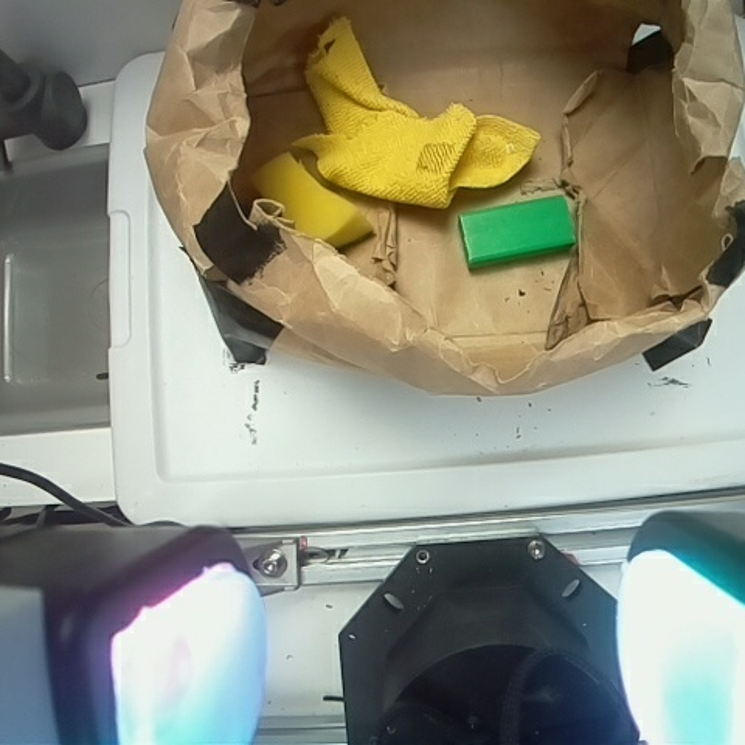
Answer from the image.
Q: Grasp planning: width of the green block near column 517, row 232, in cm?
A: To grasp the green block near column 517, row 232, the gripper must open about 3.2 cm.
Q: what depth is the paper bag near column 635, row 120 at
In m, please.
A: The paper bag near column 635, row 120 has a depth from the camera of 0.300 m.
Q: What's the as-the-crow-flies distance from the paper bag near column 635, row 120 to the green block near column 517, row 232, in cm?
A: distance from the paper bag near column 635, row 120 to the green block near column 517, row 232 is roughly 10.6 cm
